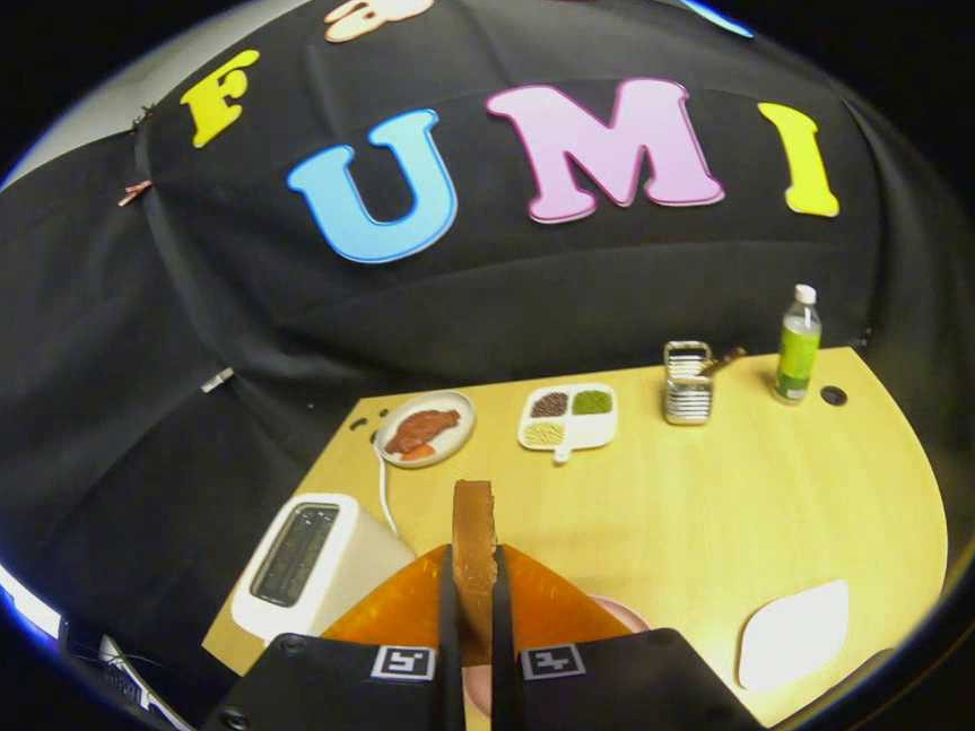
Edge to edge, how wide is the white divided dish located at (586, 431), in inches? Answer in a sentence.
The physical width of the white divided dish located at (586, 431) comes out to 6.2in.
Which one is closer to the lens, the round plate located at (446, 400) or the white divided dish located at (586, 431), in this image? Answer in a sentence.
Comparing the round plate located at (446, 400) and the white divided dish located at (586, 431), the smaller distance from the camera belongs to the white divided dish.
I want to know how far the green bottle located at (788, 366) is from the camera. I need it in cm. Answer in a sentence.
The green bottle located at (788, 366) is at a depth of 41.5cm.
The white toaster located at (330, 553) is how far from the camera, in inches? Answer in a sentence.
The white toaster located at (330, 553) has a depth from the camera of 11.7in.
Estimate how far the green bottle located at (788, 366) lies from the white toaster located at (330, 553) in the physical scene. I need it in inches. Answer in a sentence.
The segment joining the white toaster located at (330, 553) and the green bottle located at (788, 366) has a length of 25.7in.
